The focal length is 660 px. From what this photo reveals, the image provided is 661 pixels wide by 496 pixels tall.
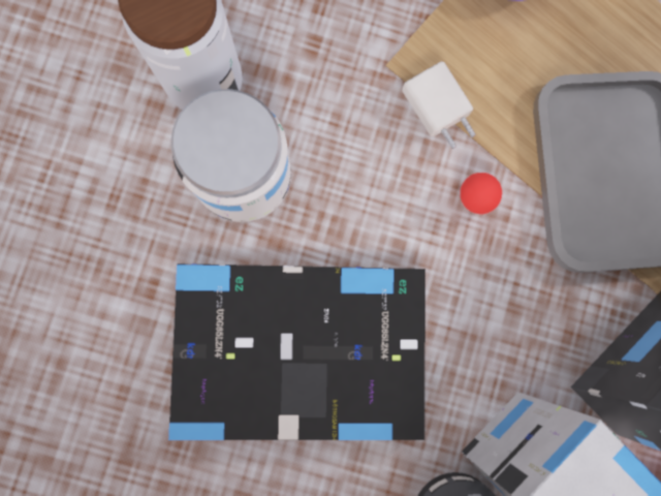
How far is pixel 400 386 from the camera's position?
50.4 centimetres

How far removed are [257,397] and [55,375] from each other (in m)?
0.16

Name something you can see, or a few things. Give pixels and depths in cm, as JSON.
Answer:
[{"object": "jar", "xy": [231, 154], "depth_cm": 43.7}, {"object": "book", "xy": [297, 353], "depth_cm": 50.5}, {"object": "charger", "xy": [438, 101], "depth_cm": 52.8}, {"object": "tray", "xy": [616, 172], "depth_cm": 54.2}]

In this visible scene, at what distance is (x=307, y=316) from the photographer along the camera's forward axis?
509 millimetres

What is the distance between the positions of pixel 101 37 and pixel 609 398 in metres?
0.48

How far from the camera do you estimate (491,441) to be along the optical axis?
1.582 feet

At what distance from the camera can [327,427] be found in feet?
1.64

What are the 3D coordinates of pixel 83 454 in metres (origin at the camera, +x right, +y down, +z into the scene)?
(-0.186, 0.156, 0.512)

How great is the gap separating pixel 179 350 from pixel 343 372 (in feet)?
0.41

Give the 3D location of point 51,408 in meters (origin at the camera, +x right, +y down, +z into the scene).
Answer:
(-0.211, 0.122, 0.516)

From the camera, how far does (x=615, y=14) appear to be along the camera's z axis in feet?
1.84

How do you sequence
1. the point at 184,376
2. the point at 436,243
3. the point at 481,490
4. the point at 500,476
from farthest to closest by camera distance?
1. the point at 436,243
2. the point at 184,376
3. the point at 481,490
4. the point at 500,476

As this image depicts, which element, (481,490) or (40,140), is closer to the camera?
(481,490)

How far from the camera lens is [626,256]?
0.53m

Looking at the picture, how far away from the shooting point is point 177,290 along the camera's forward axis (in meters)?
0.51

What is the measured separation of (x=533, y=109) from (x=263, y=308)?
0.28 metres

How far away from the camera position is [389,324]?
1.671ft
